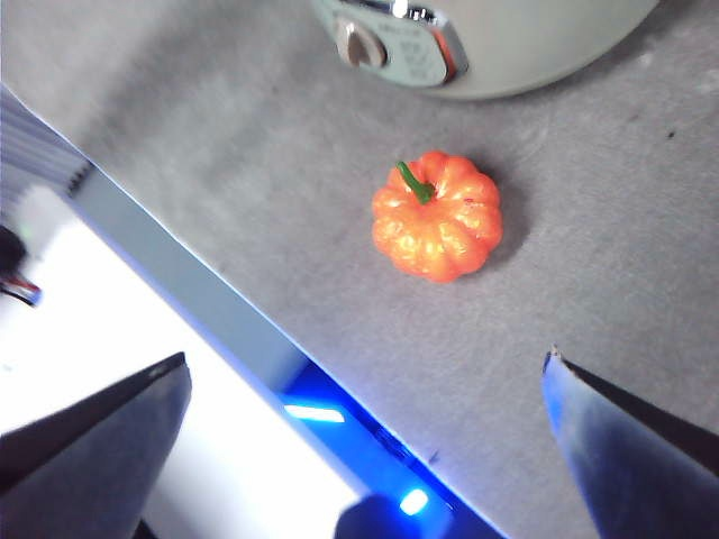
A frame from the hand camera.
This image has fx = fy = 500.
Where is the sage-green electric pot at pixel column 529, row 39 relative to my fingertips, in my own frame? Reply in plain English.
8.8 centimetres to the right, 8.8 centimetres up and 18.6 centimetres forward, relative to the hand.
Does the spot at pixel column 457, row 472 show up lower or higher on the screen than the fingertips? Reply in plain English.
The spot at pixel column 457, row 472 is lower in the image.
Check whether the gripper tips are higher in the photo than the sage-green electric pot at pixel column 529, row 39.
No.
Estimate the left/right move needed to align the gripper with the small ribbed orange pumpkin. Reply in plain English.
Just about 4.1 centimetres to the right.
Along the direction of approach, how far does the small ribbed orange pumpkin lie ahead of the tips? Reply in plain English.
I'd say 17.8 centimetres.
